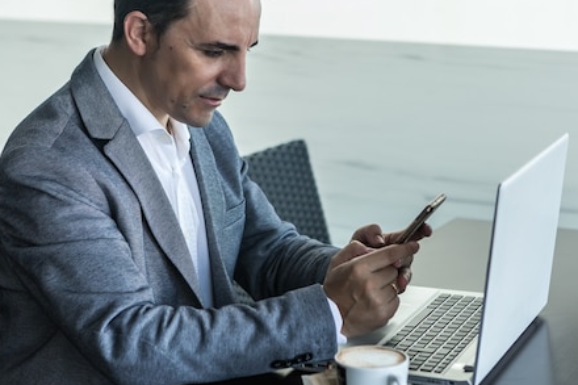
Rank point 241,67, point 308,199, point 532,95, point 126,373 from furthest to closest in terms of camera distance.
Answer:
point 532,95, point 308,199, point 241,67, point 126,373

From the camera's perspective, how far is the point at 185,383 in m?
1.40

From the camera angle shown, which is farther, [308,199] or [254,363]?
[308,199]

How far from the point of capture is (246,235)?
75.4 inches

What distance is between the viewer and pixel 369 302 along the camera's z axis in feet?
4.84

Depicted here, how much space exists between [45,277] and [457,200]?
1677 mm

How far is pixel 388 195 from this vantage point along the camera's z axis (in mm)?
3066

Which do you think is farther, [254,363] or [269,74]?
[269,74]

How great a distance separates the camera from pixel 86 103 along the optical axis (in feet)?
5.22

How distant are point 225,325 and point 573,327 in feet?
1.68

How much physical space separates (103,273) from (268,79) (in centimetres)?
177

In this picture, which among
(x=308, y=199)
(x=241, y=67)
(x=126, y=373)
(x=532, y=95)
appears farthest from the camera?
(x=532, y=95)

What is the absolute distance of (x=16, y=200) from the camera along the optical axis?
1486mm

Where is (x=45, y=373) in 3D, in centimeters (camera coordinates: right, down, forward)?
(-30, 22, 152)

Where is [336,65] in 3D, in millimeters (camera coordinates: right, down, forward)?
(120, -320, 3047)

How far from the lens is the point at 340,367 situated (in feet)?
4.21

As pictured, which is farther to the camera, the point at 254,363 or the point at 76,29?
the point at 76,29

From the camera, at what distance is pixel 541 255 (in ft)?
5.31

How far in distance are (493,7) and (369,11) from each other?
313 mm

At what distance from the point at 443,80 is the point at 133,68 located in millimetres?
1398

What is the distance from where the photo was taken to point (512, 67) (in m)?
2.84

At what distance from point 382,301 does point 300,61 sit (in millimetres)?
1675

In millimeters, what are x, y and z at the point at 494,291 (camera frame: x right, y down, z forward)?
(231, 111, 1368)
